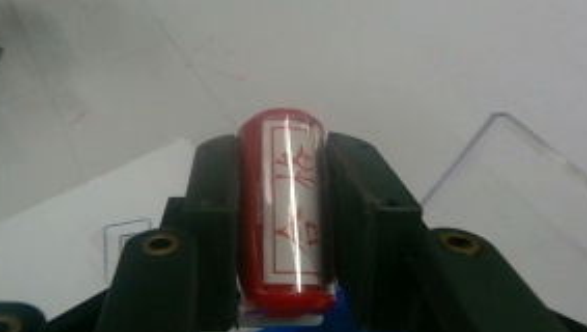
Relative to the camera, the red cylindrical stamp located at (281, 210) sits at a depth of 0.088 m.
In this image, the depth of the spot at (312, 77) is roughly 0.296 m.
The distance from the camera to the spot at (156, 185) is 0.239 m.
The camera is separated from the spot at (540, 293) by 0.218 m.
The image puts the spot at (212, 88) at a depth of 0.286 m.
Straight-line distance, the red cylindrical stamp located at (281, 210) to the spot at (156, 185): 0.167 m.
The spot at (301, 73) lies at roughly 0.298 m from the camera.
